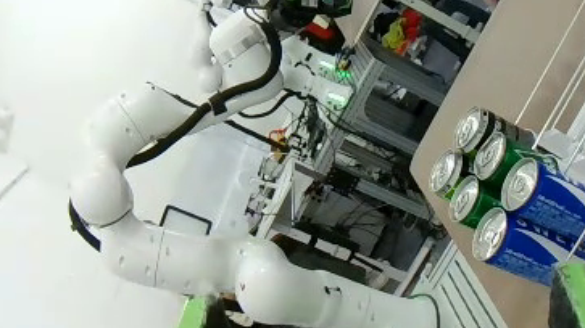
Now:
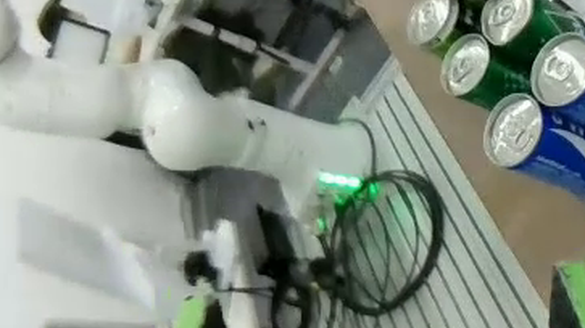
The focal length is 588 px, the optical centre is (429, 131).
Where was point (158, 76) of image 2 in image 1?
[251, 248]
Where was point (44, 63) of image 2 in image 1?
[152, 228]
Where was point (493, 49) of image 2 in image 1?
[481, 183]
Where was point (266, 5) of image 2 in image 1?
[361, 220]
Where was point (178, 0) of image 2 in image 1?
[276, 210]
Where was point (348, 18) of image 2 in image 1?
[435, 226]
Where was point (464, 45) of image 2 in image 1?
[465, 186]
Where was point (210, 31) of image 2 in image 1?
[307, 240]
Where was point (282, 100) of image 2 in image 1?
hidden
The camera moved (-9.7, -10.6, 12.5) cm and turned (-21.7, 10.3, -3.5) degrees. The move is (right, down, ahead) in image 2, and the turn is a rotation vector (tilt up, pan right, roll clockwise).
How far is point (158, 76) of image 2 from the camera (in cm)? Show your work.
In image 1: (251, 248)
Lens distortion: too large to triangulate
Depth: about 79.8 cm
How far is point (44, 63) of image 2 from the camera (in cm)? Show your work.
In image 1: (152, 228)
Lens distortion: too large to triangulate
Depth: about 70.1 cm
